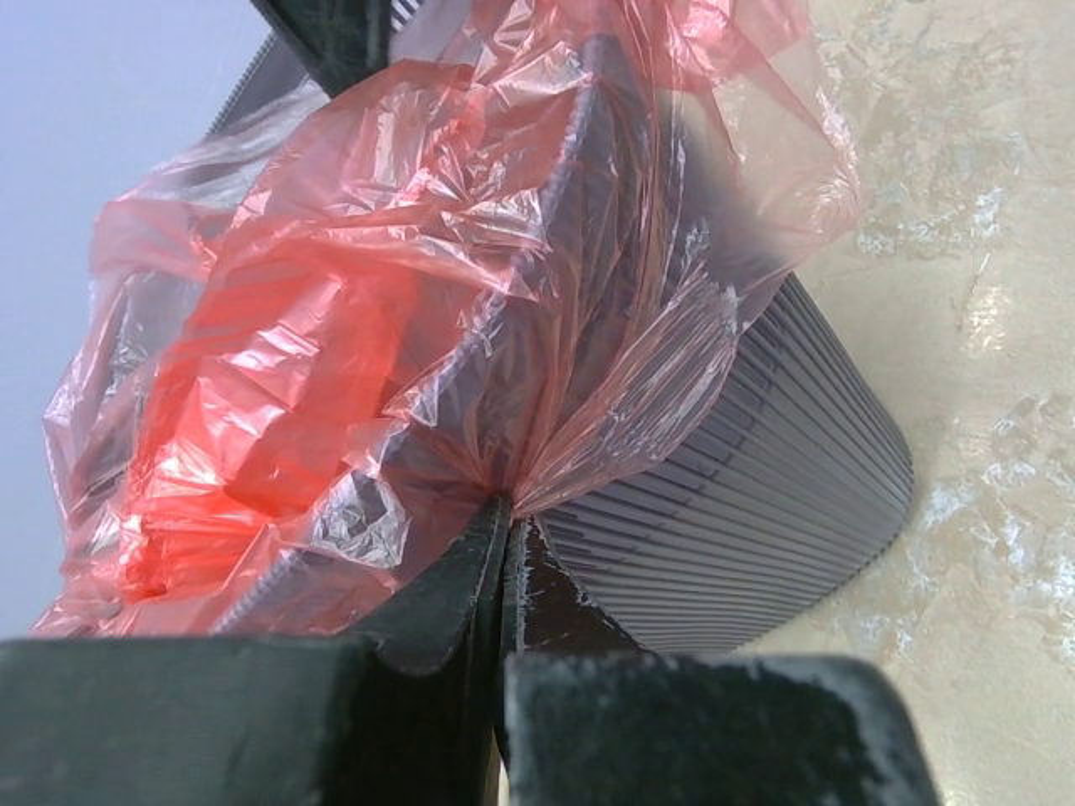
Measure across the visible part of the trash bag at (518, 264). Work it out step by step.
True size ≈ 24.3 cm
Endpoints: (68, 576), (815, 59)
Size in the image = sqrt((815 - 68)^2 + (576 - 59)^2) = 908 px
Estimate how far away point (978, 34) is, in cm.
38.4
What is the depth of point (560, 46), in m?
0.13
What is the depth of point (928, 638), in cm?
31.6
